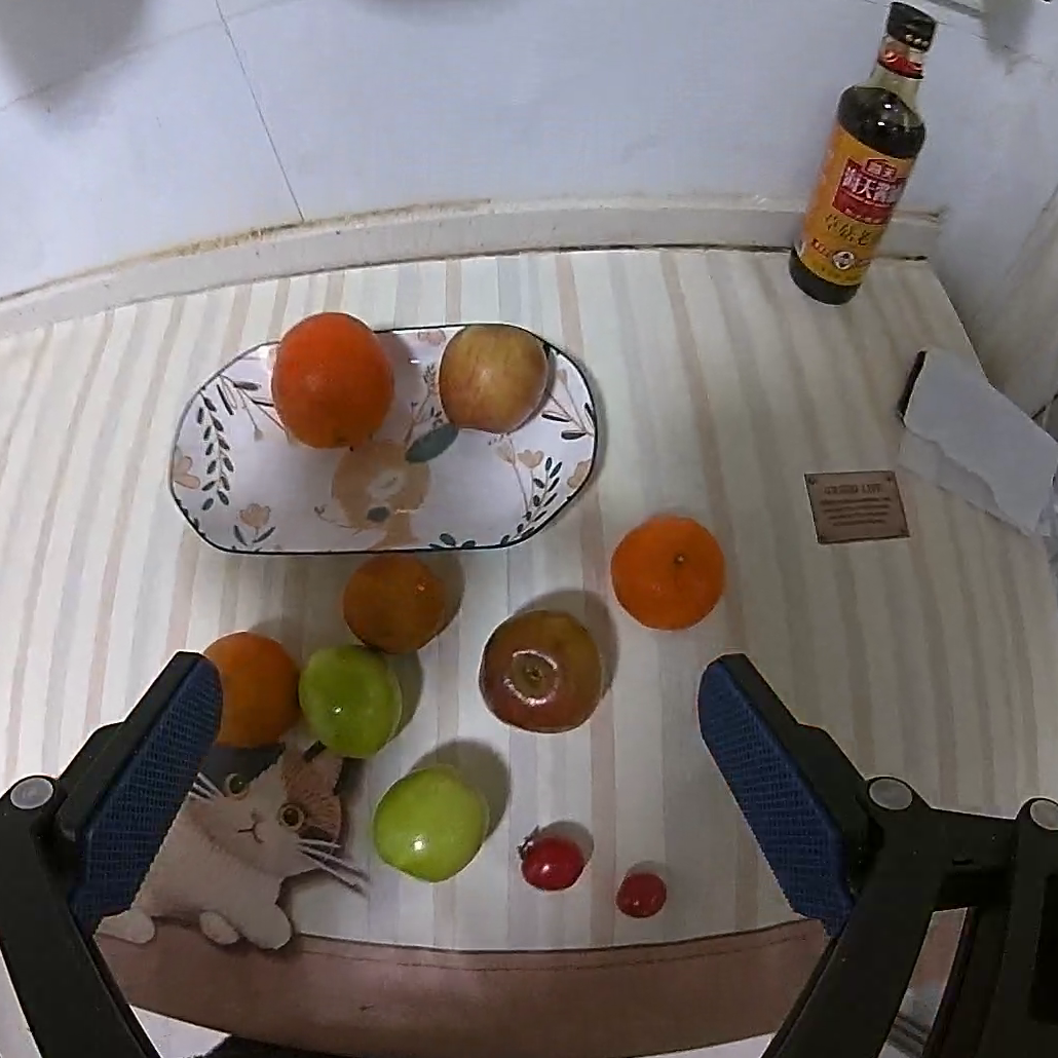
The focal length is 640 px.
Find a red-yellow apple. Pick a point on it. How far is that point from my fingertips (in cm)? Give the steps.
Where the fingertips would meet: pixel (463, 661), depth ≈ 12.9 cm
Red-yellow apple: pixel (492, 377), depth ≈ 35.6 cm
Ahead = object depth − fingertip depth = 35.6 − 12.9 = 22.7 cm
Right of the fingertips ≈ 1.8 cm
Down from the fingertips ≈ -9.7 cm
Straight-line distance = √(ahead² + right² + down²) = √(22.7² + 1.8² + (-9.7)²) = 24.8 cm
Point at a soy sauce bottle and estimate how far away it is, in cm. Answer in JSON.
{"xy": [862, 177], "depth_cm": 32.0}
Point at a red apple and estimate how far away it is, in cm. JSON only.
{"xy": [542, 672], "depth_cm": 29.5}
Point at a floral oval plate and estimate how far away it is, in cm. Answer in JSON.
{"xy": [256, 494], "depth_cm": 40.6}
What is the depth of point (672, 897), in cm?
28.0
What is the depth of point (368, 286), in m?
0.483
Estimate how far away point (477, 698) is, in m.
0.344
